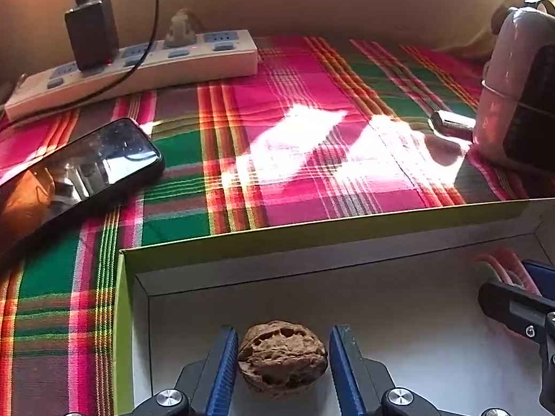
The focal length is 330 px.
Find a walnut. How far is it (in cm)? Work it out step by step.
Location: (280, 356)
Edge pixels: (239, 367), (324, 348)
Size in the image = √((324 − 239)² + (367 − 348)²) = 87 px
Real size ≈ 2.9 cm
Distance from the camera = focal length × real size / size in the image = 330 × 2.9 / 87 = 11.0 cm
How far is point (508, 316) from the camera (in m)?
0.117
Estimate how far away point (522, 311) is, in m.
0.111
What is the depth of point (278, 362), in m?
0.101
